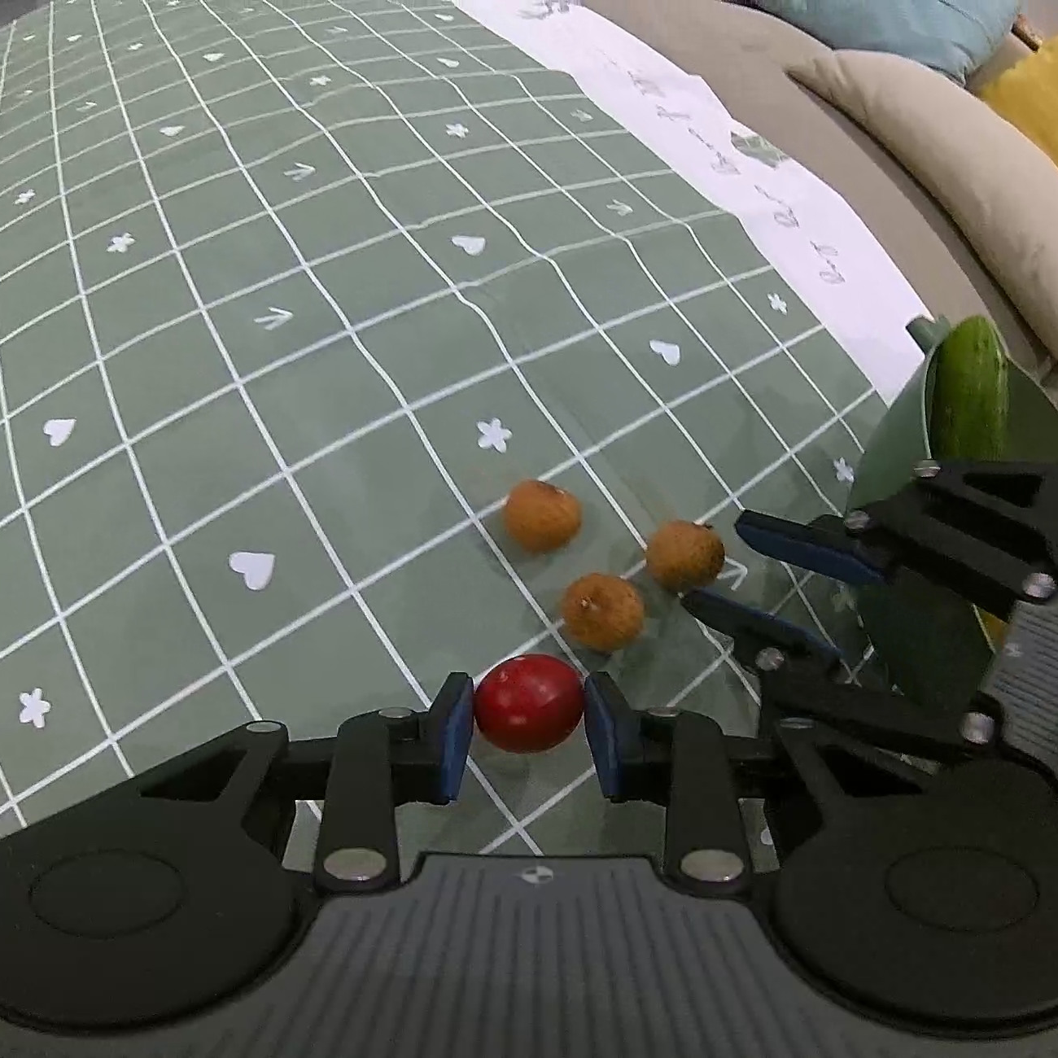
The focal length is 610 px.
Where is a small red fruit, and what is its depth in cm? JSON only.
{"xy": [527, 701], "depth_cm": 13.8}
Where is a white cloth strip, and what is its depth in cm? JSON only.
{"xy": [736, 163], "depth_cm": 36.3}
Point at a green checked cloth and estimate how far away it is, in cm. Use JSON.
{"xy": [247, 325], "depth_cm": 21.7}
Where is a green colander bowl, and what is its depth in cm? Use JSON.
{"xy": [902, 455], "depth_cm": 19.4}
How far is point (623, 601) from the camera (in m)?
0.19
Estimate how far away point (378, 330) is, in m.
0.23
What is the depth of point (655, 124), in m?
0.35
